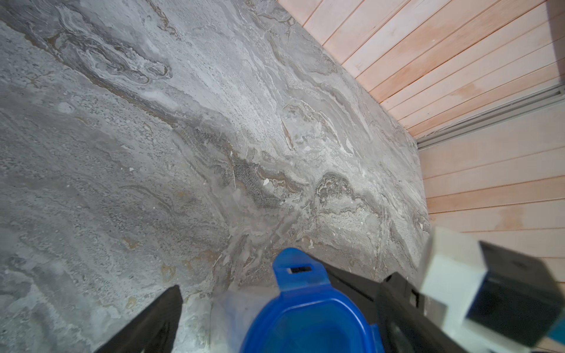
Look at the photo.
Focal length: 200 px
From the lens, the spot at (396,118) is about 70 centimetres away.
From the look of it, the spot at (72,213) is 17 centimetres from the camera.
The spot at (283,181) has a depth from the camera of 31 centimetres.
The distance between the lens and the spot at (296,129) is 35 centimetres.
The spot at (213,149) sits 25 centimetres from the camera.
With the spot at (396,293) set to zero depth, the spot at (259,151) sits at 21 centimetres.
In the real scene, the spot at (283,181) and the spot at (396,118) are separated by 60 centimetres, point to point.
